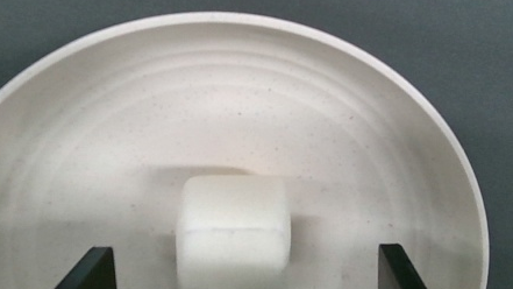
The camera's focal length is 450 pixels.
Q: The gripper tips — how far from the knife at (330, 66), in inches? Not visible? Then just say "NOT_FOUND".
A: NOT_FOUND
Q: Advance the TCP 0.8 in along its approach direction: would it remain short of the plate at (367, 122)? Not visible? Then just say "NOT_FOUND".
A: No.
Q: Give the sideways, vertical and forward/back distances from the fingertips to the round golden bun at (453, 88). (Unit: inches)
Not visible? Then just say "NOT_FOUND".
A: NOT_FOUND
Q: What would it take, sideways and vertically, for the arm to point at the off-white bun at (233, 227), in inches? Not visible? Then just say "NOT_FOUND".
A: 0.1 in to the left and 1.0 in up.
